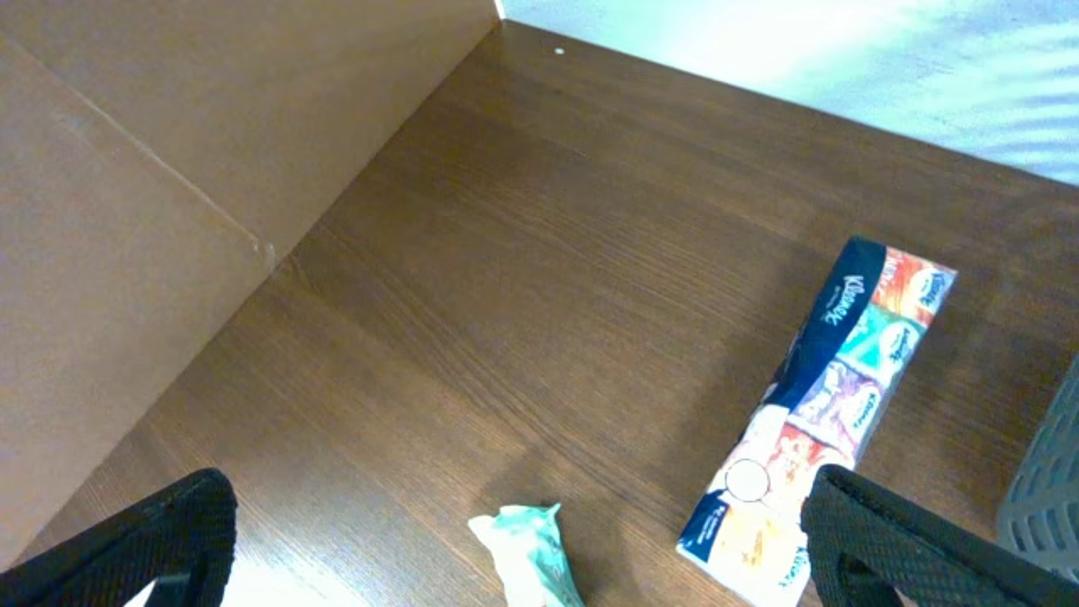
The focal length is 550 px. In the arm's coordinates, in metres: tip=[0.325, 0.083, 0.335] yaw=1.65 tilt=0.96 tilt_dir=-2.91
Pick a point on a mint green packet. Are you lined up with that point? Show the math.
Mint green packet: pixel (518, 533)
Going straight down, the gripper lands at: (639, 569)
Offset right in the picture ≈ -0.080 m
Offset up in the picture ≈ 0.021 m
Picture right, in the arm's axes = (cos(yaw), sin(yaw)) = (cos(1.65), sin(1.65)) = (-0.079, 0.997)
Picture up, in the arm's axes = (-sin(yaw), cos(yaw)) = (-0.997, -0.079)
Move = offset right × picture right + offset up × picture up = -0.080 × (-0.079, 0.997) + 0.021 × (-0.997, -0.079) = (-0.015, -0.081) m
Target = tip + move = (0.325, 0.083) + (-0.015, -0.081) = (0.310, 0.002) m
Length of the move = √((-0.015)² + (-0.081)²) = 0.082 m
Lined up (within 0.02 m)? 0.082 ≥ 0.02, so no
